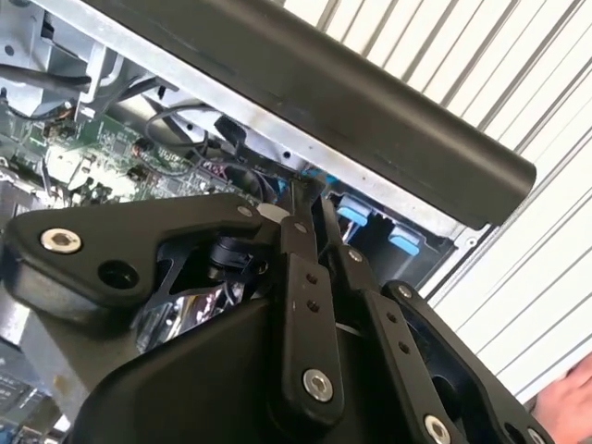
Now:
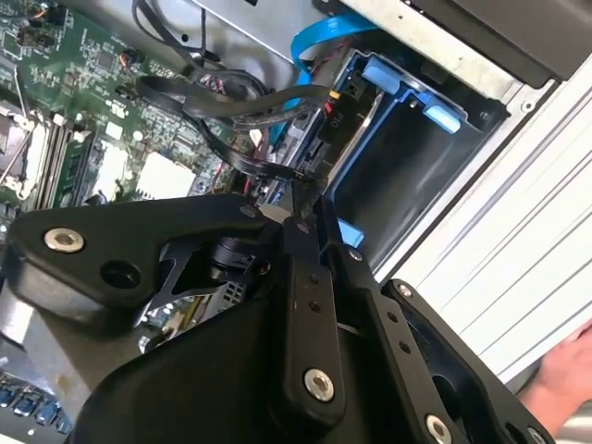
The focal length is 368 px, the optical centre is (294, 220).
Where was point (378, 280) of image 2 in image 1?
hidden
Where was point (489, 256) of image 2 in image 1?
[471, 312]
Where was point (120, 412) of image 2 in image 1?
on the gripper
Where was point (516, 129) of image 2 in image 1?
[463, 257]
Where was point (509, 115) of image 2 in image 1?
[456, 248]
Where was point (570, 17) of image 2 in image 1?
[496, 183]
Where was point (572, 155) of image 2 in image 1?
[540, 225]
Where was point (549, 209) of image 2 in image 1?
[524, 271]
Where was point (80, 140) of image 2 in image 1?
hidden
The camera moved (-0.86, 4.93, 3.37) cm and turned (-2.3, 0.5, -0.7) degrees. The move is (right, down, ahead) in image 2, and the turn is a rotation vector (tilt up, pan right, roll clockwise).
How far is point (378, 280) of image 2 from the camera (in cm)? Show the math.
Match in image 1: hidden, so can't triangulate
Estimated depth ≈ 19.0 cm
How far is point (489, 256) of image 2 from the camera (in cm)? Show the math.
Match in image 1: (471, 312)
Lens distortion: small
With the camera's turn undone = (471, 312) rotated by (2.3, -0.5, 0.7) degrees = (464, 298)
Shift in y = 298 - 256 = 42 px
Pixels from centre = 298 - 220 = 78 px
Depth = (focal length · move down - pixels from centre · move ahead) / shift = (368 · 4.93 - 78 · 3.37) / 42 = (1814.24 - 262.86) / 42 = 1551.38 / 42 = 36.9 cm
